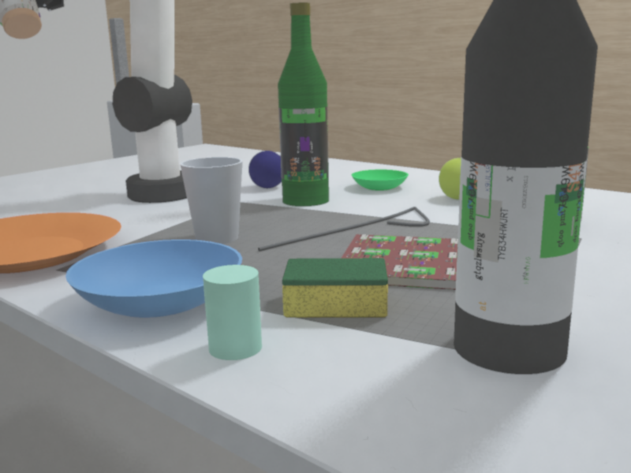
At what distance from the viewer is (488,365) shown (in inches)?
18.75

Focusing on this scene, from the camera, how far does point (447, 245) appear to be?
0.741m

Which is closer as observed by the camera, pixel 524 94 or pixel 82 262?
pixel 524 94

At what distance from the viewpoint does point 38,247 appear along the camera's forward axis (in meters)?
0.795

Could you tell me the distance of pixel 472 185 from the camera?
0.455 meters

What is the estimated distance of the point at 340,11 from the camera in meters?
3.670

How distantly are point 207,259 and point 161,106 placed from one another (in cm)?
41.9

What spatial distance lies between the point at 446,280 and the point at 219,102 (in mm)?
4142

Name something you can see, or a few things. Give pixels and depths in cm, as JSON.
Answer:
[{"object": "sponge", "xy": [335, 288], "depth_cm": 56.6}]

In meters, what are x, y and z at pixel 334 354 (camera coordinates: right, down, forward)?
(0.016, 0.095, 0.508)

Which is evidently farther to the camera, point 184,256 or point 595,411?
point 184,256

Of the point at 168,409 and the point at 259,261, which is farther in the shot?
the point at 259,261

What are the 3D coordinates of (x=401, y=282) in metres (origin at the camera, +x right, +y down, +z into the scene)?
(0.088, 0.047, 0.647)

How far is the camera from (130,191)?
104.4 cm

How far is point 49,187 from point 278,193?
0.445 meters

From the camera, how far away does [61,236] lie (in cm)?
84.2

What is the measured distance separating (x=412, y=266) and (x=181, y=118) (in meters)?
0.554

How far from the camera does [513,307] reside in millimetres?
455
